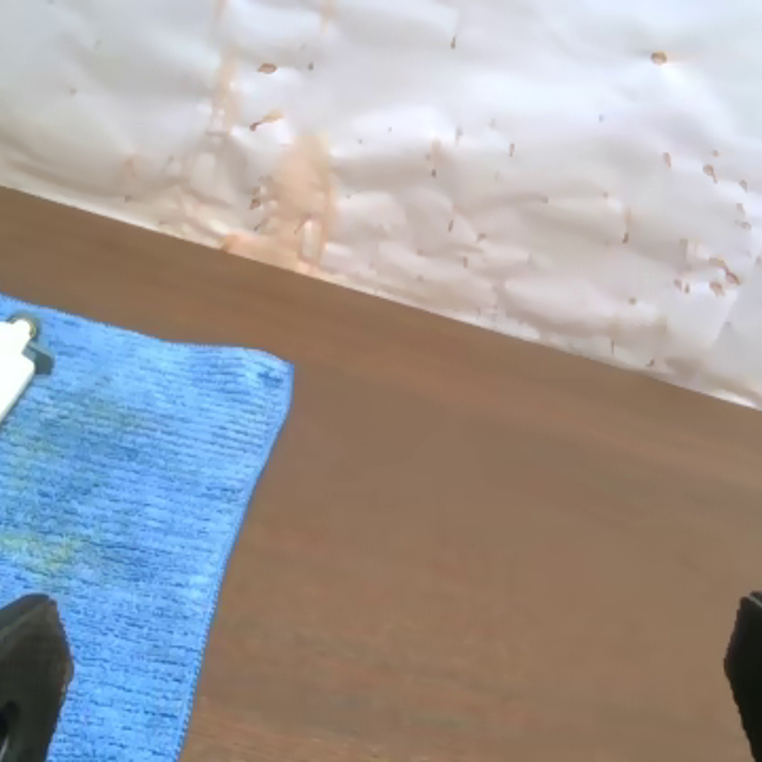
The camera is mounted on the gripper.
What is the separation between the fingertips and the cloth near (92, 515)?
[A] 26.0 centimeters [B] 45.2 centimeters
A
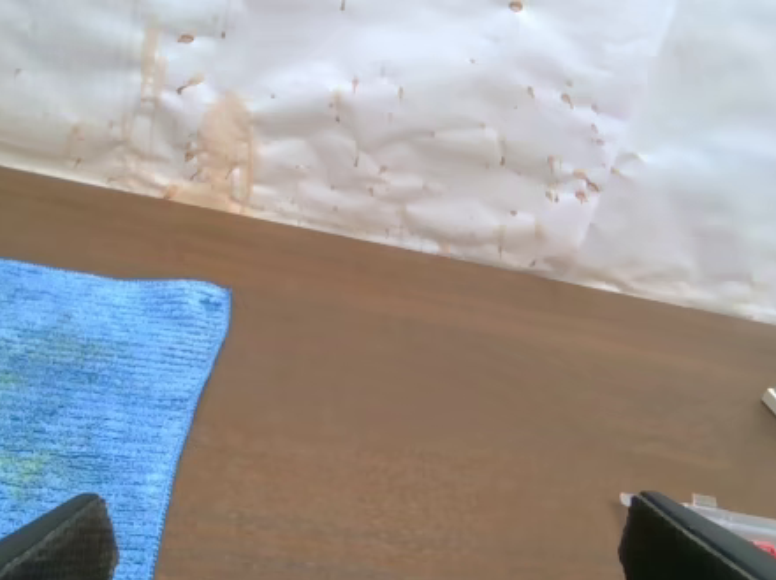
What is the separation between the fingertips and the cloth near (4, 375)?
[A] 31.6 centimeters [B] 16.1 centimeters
A
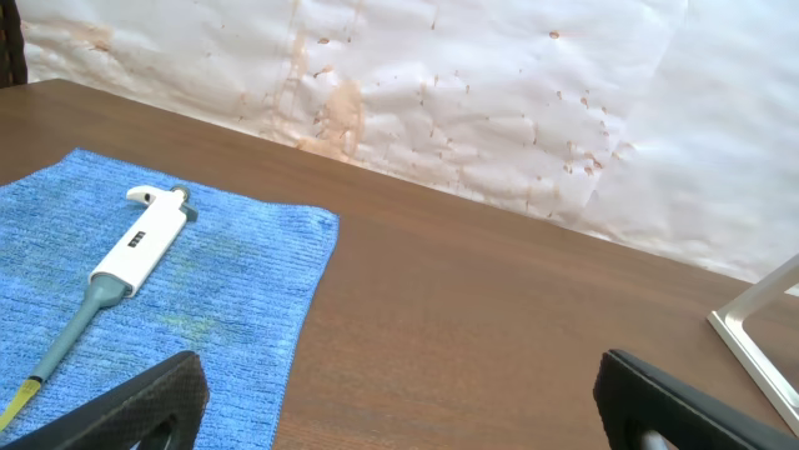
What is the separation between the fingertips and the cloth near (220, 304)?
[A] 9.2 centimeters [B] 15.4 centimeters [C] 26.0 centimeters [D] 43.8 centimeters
C
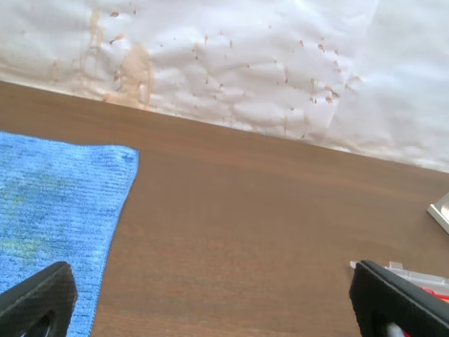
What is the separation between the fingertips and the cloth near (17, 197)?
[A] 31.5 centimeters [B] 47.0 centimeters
A
